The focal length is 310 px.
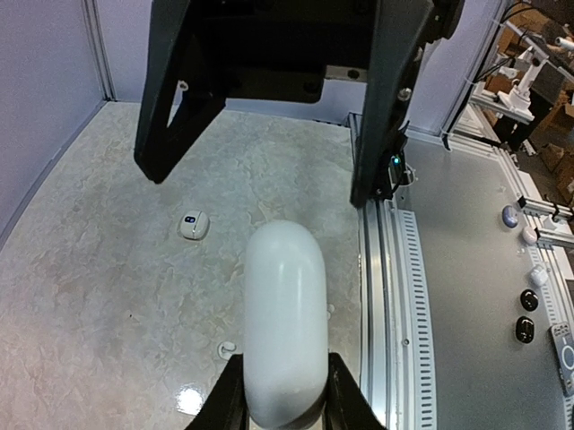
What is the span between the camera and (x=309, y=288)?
0.081 metres

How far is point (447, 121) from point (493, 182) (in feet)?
0.716

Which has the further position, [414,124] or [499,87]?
[499,87]

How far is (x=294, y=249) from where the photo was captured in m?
0.086

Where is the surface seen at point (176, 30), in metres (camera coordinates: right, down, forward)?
(-0.040, -0.066, 0.095)

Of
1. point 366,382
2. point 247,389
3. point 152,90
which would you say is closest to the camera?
point 247,389

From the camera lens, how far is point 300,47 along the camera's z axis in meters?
0.127

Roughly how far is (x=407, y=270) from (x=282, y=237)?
1.623 feet

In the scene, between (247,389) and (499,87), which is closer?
(247,389)

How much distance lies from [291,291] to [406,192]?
62.9 centimetres

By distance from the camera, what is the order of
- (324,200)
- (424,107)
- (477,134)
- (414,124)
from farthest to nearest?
(477,134)
(414,124)
(424,107)
(324,200)

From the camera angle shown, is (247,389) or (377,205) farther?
(377,205)

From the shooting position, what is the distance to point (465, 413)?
1.163ft

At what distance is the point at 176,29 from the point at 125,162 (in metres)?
0.604

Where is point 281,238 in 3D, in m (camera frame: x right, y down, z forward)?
(-0.001, 0.008, 0.088)

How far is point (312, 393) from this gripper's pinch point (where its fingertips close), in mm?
25

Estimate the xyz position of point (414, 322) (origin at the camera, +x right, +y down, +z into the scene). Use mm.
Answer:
(217, 186, 454)

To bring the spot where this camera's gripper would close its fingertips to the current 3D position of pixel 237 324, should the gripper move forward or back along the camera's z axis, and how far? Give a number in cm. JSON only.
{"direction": "forward", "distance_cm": 33.7}

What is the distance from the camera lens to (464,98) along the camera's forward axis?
69.1cm

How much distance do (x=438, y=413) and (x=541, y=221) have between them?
632mm

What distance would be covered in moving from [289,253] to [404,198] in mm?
605

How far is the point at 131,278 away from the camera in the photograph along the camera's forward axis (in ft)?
1.481

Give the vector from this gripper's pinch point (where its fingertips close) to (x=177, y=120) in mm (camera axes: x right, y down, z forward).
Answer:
(-45, -90, 26)

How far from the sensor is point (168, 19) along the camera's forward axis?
0.096m

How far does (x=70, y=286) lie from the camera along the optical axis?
42.2 centimetres

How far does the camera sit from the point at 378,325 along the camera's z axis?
0.447m

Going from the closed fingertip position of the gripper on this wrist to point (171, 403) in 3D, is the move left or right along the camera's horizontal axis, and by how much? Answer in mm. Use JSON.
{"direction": "left", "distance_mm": 155}
